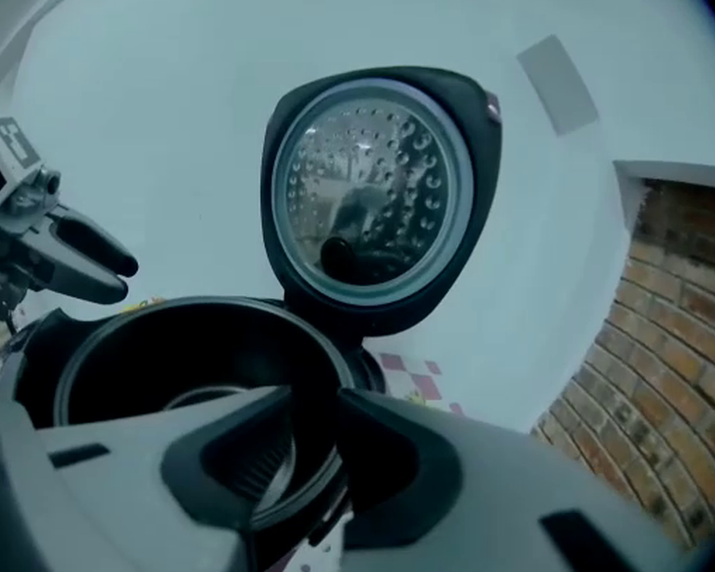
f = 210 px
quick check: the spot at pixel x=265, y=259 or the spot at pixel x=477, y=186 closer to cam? spot at pixel x=477, y=186
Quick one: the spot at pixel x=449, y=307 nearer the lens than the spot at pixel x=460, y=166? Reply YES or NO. NO
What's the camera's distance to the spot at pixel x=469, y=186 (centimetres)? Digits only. 15.0
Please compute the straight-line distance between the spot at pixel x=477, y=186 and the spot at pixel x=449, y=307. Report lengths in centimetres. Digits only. 43.3
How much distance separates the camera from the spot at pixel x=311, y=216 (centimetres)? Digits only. 24.4
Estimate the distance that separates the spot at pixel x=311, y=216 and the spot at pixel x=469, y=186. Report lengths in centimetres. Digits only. 16.9
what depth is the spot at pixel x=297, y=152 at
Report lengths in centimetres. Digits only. 22.5
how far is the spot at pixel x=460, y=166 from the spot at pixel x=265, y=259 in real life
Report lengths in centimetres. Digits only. 41.8
